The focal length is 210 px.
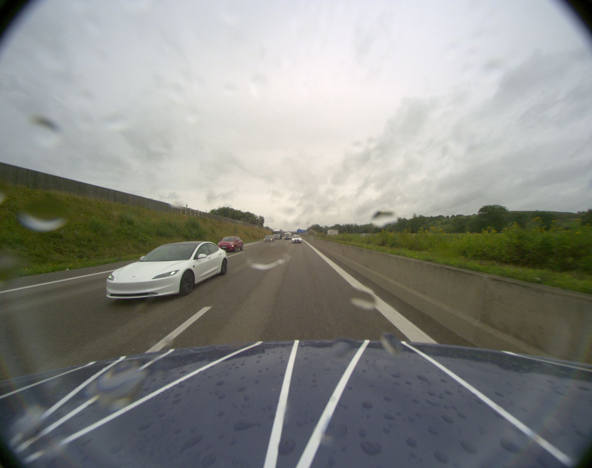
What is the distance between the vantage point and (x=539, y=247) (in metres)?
3.58

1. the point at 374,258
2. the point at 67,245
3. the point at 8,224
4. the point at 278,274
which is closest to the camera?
the point at 374,258

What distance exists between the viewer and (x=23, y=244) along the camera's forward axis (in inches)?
528

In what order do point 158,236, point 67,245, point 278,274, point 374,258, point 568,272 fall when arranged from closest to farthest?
point 568,272 → point 374,258 → point 278,274 → point 67,245 → point 158,236

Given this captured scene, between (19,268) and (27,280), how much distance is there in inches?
185

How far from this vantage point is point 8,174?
1822 cm

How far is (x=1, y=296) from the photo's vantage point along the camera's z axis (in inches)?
260

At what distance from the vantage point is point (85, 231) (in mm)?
18557

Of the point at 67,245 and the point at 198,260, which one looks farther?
the point at 67,245

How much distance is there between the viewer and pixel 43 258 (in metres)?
13.5

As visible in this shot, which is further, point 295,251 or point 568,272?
point 295,251

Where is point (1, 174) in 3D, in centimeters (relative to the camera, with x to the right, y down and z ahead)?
(-2527, -527, 1774)

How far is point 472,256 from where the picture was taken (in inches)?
202

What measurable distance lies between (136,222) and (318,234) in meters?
29.7

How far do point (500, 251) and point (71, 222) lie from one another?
1053 inches

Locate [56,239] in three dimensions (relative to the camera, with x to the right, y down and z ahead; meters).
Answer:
(-18.32, 0.22, 15.87)

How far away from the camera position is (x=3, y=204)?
50.3ft

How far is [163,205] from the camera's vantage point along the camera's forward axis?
128 ft

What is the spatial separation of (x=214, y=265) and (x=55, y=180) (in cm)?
2726

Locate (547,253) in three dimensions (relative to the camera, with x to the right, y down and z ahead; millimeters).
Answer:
(4259, 296, 3534)

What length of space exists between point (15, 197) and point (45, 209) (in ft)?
6.21

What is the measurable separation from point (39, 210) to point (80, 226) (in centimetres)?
278
